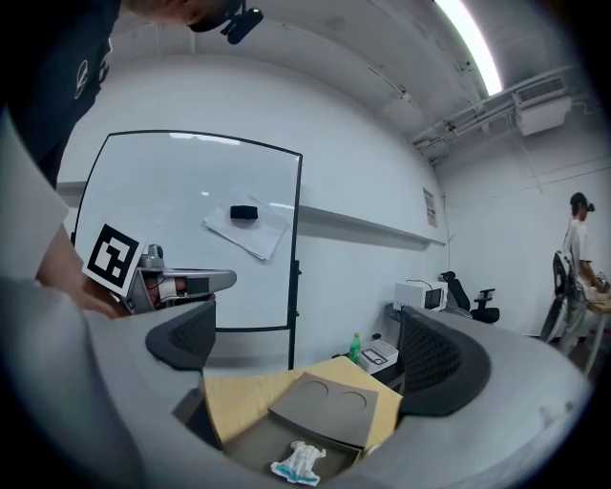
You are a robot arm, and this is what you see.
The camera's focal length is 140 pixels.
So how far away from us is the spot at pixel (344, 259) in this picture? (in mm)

1171

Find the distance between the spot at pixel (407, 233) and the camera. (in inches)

55.6

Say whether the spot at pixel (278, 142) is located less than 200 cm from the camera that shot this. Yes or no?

Yes

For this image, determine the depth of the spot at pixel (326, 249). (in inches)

43.7

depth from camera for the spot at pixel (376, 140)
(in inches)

53.7

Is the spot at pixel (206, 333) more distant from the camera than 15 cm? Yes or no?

No

